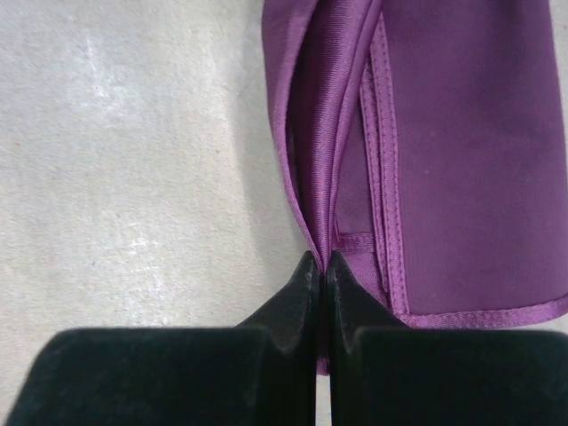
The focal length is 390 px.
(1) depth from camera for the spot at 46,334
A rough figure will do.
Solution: 17 centimetres
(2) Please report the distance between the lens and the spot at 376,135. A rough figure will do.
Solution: 14 centimetres
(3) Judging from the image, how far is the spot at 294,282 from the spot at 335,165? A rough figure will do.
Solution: 4 centimetres
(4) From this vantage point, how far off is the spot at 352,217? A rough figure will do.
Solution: 15 centimetres
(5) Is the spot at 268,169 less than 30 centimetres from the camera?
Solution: yes
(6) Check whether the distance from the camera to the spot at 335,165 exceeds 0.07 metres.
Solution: yes
